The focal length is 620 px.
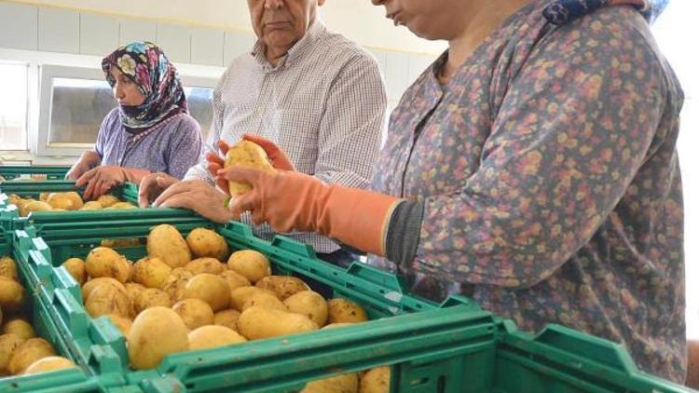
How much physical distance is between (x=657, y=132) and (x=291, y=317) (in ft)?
1.83

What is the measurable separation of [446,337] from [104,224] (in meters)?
0.90

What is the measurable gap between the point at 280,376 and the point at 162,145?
2.15 m

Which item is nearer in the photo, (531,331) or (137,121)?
(531,331)

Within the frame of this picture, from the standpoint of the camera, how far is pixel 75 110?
13.0ft

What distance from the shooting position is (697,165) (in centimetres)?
454

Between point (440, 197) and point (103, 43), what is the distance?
338 centimetres

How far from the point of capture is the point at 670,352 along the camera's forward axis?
2.99 feet

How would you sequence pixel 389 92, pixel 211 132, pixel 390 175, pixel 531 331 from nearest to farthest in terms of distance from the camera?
pixel 531 331
pixel 390 175
pixel 211 132
pixel 389 92

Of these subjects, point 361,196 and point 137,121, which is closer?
point 361,196

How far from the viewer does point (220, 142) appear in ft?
4.16

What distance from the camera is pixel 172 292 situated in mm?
1080

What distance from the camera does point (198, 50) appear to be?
395cm

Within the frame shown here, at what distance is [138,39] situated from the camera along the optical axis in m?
3.79

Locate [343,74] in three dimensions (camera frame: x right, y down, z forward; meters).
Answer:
(-0.02, -0.33, 1.64)

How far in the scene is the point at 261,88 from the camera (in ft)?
5.98

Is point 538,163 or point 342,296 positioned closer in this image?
point 538,163

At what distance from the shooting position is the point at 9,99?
3838mm

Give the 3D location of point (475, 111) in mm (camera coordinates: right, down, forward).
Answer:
(181, -123, 889)

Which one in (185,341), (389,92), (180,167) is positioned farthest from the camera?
(389,92)

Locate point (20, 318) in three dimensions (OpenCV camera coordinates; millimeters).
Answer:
(-554, 205, 1043)

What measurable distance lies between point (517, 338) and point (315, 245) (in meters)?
0.95

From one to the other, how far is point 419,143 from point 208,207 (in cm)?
66
